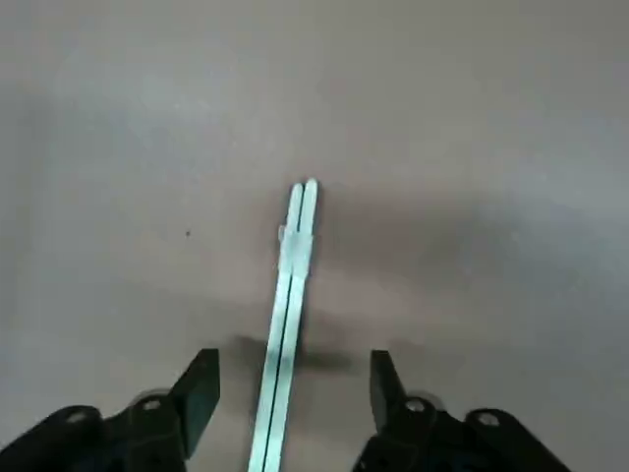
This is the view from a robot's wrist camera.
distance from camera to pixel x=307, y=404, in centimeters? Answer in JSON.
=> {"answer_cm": 17.8}
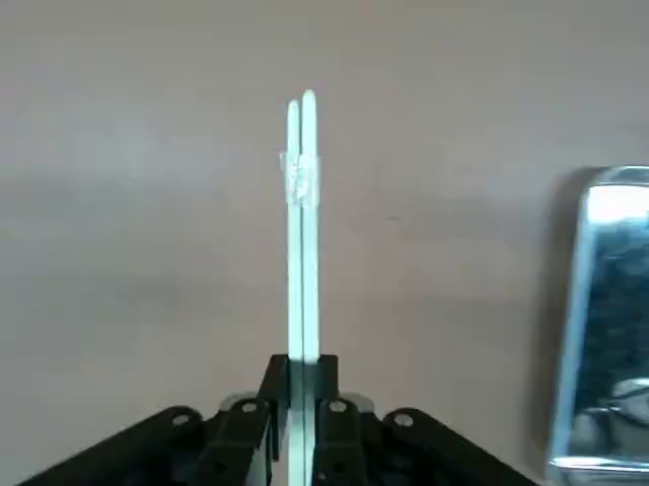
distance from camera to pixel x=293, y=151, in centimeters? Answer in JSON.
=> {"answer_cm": 14.2}
